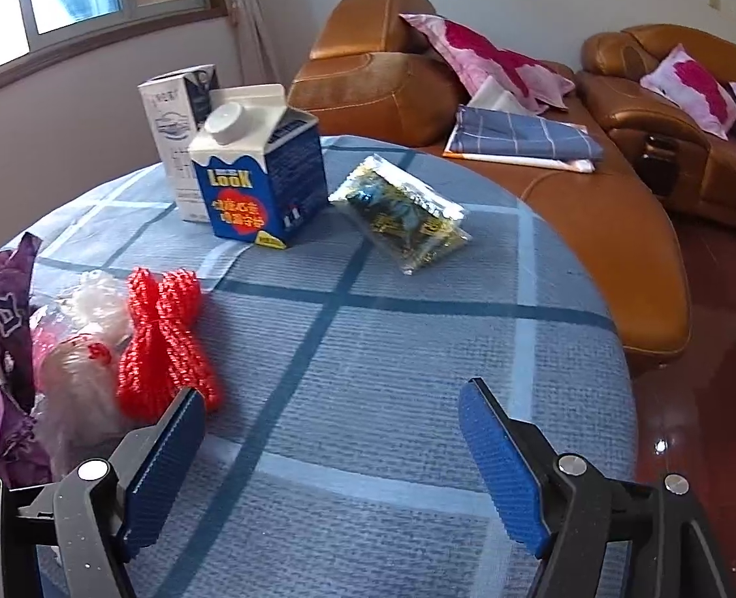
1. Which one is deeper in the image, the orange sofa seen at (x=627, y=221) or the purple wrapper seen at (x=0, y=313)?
the orange sofa
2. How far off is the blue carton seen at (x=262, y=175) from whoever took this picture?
245 millimetres
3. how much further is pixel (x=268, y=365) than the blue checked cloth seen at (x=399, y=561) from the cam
80 millimetres
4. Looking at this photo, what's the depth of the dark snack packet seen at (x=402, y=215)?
262 millimetres
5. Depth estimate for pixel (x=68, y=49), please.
1011 millimetres
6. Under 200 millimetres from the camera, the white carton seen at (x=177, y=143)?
no
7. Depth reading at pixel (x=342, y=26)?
1122 millimetres
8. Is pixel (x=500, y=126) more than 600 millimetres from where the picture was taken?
yes
